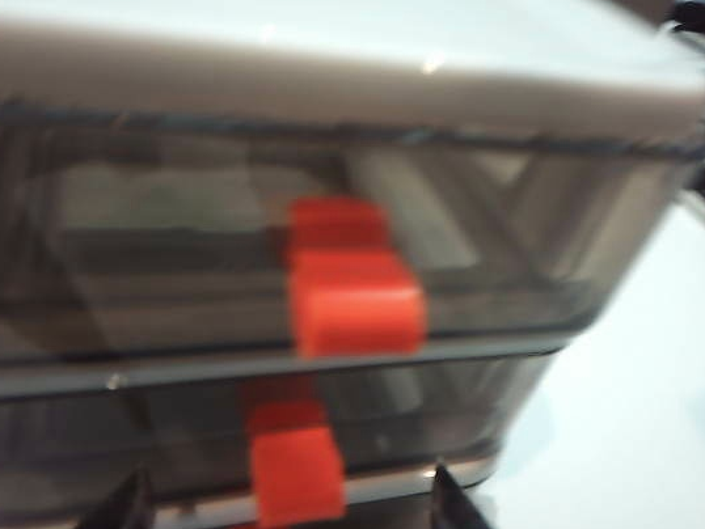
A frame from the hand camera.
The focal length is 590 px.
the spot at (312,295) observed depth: 74 mm.
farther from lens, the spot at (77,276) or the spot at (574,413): The spot at (574,413).
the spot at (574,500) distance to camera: 214 mm.
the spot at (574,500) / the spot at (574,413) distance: 43 mm.
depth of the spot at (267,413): 119 mm.
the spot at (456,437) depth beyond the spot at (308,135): 63 mm.
